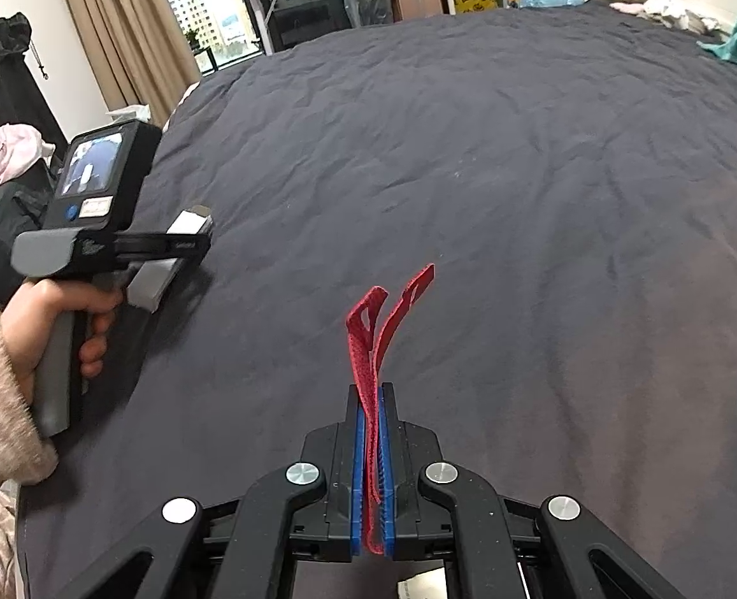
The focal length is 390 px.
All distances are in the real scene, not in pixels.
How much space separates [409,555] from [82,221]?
0.256m

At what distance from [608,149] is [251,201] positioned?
381 millimetres

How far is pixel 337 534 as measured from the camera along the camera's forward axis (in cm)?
6.5

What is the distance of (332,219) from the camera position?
0.331m

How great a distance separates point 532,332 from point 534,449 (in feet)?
0.233

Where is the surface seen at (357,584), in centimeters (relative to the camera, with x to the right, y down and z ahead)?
(-0.5, 13.0, 14.5)

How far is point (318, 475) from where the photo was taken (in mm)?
77

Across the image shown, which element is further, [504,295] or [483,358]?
[504,295]

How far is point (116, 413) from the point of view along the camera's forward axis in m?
0.229

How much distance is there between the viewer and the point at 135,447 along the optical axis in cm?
20.9

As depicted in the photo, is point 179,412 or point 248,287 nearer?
point 179,412

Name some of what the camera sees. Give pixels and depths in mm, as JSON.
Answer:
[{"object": "bedspread", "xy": [501, 163], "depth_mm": 341}, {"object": "red fabric strap", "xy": [362, 353], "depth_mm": 121}]

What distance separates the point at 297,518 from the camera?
0.069 m

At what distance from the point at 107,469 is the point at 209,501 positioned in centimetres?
8.3

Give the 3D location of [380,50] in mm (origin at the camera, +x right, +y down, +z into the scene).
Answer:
(28, -567, 763)

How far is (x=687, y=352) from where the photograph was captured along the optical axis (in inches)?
7.02

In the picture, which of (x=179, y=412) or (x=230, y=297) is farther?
(x=230, y=297)

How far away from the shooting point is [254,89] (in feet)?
2.345
